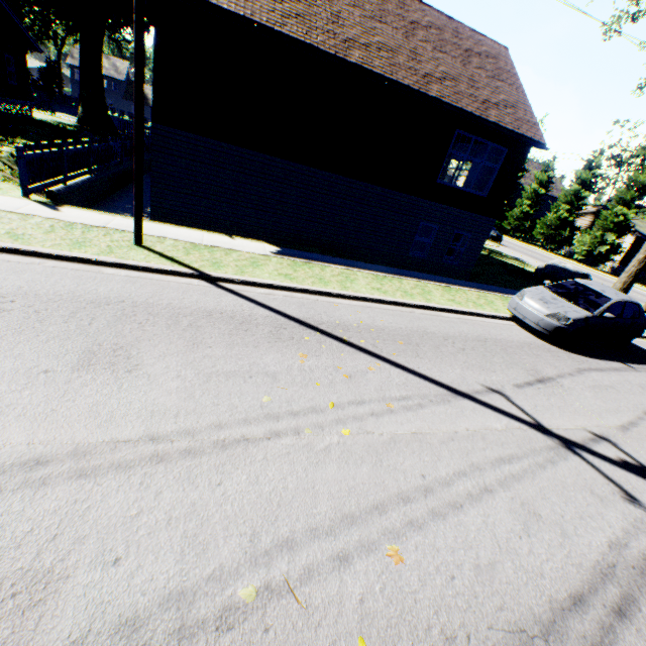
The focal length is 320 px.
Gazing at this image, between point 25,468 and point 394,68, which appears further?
point 394,68

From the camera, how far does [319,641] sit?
7.23 feet

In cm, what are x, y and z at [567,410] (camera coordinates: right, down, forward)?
(455, 162, 600)

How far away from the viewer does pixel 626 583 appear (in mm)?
3176

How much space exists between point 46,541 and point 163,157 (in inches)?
469

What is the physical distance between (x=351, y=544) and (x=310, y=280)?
6328 millimetres

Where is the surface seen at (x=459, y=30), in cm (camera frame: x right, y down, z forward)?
(654, -1397, 1544)

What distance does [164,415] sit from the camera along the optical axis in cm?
354

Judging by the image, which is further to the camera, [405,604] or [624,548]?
[624,548]

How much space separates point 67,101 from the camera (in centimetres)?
4925

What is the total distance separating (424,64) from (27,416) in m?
16.4

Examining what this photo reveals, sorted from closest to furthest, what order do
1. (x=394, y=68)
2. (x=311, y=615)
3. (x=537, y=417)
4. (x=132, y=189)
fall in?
(x=311, y=615)
(x=537, y=417)
(x=394, y=68)
(x=132, y=189)

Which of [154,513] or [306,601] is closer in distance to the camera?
[306,601]

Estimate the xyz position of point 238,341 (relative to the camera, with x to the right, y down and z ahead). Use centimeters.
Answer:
(-135, 30, 518)

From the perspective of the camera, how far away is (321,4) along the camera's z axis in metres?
11.6

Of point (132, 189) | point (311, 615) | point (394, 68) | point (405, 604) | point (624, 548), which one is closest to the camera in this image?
point (311, 615)

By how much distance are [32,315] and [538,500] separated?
695cm

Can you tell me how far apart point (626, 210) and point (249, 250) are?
4134 cm

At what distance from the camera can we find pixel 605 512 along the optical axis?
3.95 metres

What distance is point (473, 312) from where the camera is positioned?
9625 millimetres

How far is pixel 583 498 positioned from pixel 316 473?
3.48m

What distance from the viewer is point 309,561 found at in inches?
103

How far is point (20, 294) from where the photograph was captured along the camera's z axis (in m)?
4.80
